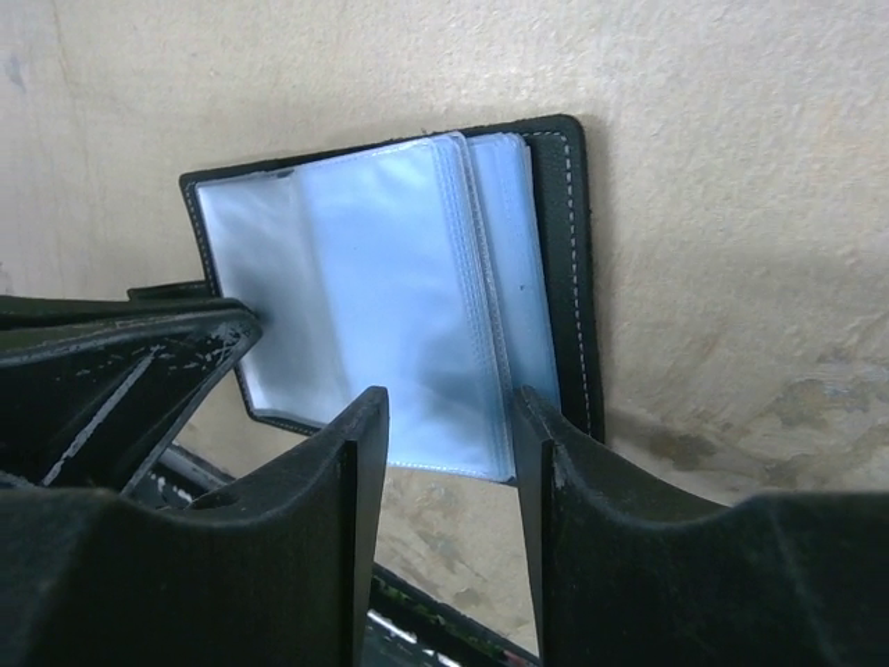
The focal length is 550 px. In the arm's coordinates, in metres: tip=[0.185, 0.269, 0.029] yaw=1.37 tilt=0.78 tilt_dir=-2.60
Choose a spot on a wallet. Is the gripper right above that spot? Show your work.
Wallet: at (421, 267)
Spot straight below the gripper: (461, 391)
Gap right in the picture ≈ -0.011 m
Gap up in the picture ≈ 0.034 m
Picture right, in the arm's axes = (cos(yaw), sin(yaw)) = (cos(1.37), sin(1.37)) = (0.199, 0.980)
Picture up, in the arm's axes = (-sin(yaw), cos(yaw)) = (-0.980, 0.199)
Move = gap right · picture right + gap up · picture up = -0.011 · (0.199, 0.980) + 0.034 · (-0.980, 0.199) = (-0.036, -0.004) m
Goal = tip + move = (0.185, 0.269) + (-0.036, -0.004) = (0.149, 0.265) m
Distance to move = √((-0.036)² + (-0.004)²) = 0.036 m
Lined up (within 0.02 m)? 0.036 ≥ 0.02, so no
